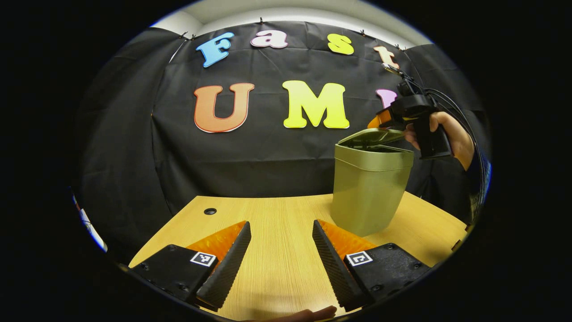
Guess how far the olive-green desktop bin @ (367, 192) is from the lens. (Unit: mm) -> 278
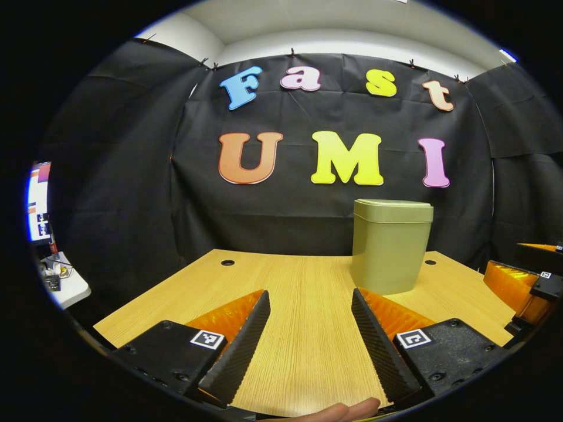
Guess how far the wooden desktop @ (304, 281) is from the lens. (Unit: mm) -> 529
